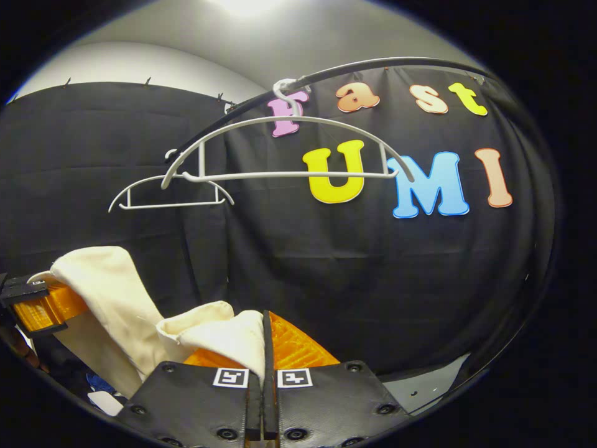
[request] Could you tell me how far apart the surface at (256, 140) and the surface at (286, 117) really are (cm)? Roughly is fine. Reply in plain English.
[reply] Measured in 3D, the distance from the surface at (256, 140) to the surface at (286, 117) is 99 cm.
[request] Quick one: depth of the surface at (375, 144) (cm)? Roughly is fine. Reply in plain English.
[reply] The estimated depth of the surface at (375, 144) from the camera is 81 cm.
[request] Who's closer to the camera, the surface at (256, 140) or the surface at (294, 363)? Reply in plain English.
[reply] The surface at (256, 140) and the surface at (294, 363) differ in depth, and the closer of them is the surface at (294, 363).
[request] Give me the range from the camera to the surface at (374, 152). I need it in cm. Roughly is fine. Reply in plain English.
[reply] The image puts the surface at (374, 152) at a depth of 82 cm.
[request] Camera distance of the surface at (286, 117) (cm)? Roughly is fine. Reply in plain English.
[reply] The distance from the camera to the surface at (286, 117) is 24 cm.
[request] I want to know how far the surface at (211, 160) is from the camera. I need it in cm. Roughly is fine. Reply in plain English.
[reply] The distance from the camera to the surface at (211, 160) comes out to 104 cm.
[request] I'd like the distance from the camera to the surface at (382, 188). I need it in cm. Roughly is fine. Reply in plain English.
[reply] The distance between the lens and the surface at (382, 188) is 80 cm.
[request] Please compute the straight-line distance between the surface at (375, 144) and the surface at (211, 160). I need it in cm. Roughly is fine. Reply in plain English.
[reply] The straight-line distance between the surface at (375, 144) and the surface at (211, 160) is 90 cm.
